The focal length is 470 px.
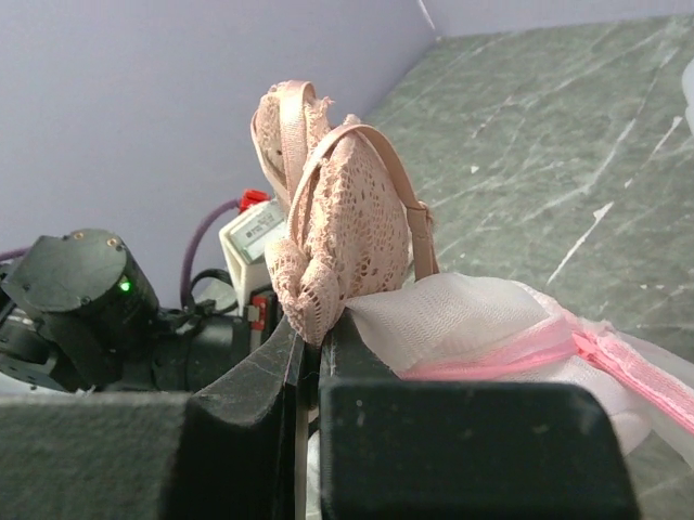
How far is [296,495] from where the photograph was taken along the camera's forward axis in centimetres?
7.4

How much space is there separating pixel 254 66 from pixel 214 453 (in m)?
0.786

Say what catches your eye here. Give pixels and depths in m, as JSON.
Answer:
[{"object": "beige bra", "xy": [342, 233], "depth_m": 0.120}]

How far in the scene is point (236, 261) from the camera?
11.05 inches

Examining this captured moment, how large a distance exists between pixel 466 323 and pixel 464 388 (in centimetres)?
11.0

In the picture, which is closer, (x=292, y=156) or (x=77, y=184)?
(x=292, y=156)

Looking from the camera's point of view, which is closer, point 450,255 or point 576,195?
point 576,195

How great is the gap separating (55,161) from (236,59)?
304 mm

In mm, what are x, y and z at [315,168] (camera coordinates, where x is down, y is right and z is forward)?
(-25, -9, 126)

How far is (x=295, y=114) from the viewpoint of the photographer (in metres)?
0.143

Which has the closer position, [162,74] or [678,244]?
[678,244]

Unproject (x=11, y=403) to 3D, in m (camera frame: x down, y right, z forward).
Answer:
(0.010, -0.024, 0.033)

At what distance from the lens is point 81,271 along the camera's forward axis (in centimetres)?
25.0

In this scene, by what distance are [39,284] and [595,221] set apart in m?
0.434

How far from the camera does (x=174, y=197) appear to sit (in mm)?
741

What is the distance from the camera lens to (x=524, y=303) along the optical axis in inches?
5.86

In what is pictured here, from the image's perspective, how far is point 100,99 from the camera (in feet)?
2.127

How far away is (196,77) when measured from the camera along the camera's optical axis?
704 mm
